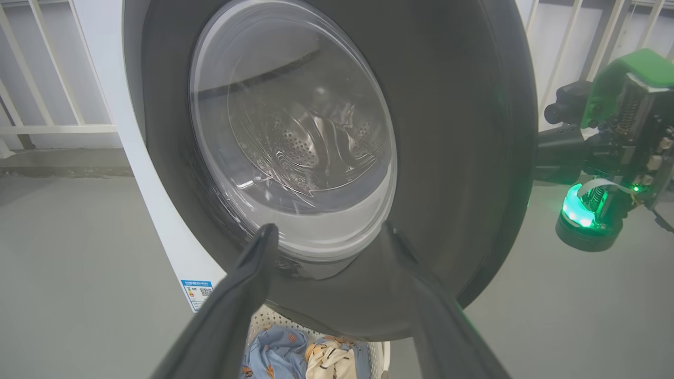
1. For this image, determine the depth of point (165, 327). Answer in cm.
56.5 cm.
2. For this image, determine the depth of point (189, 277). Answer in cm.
52.5 cm.
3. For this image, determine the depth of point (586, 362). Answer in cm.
49.4 cm.
